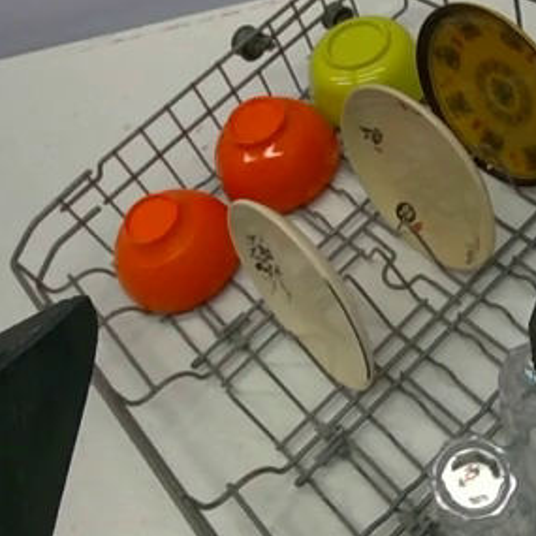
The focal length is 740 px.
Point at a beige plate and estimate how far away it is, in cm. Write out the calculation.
Position in the image: (414, 170)
Edge pixels: (352, 94), (484, 259)
Apparent size = √((484 - 352)² + (259 - 94)²) = 211 px
Actual size ≈ 14.5 cm
Distance from the camera = focal length × actual size / apparent size = 740 × 14.5 / 211 = 50.9 cm
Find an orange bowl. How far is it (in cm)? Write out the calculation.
Position in the image: (175, 256)
Edge pixels: (160, 192), (186, 310)
Apparent size = √((186 - 160)² + (310 - 192)²) = 121 px
Actual size ≈ 9.6 cm
Distance from the camera = focal length × actual size / apparent size = 740 × 9.6 / 121 = 58.7 cm
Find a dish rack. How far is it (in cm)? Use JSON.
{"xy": [292, 472], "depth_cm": 50.0}
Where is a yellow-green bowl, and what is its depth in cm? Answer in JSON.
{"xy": [363, 49], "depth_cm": 63.0}
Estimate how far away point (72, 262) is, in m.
0.681
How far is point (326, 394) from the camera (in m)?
0.524
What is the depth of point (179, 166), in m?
0.708
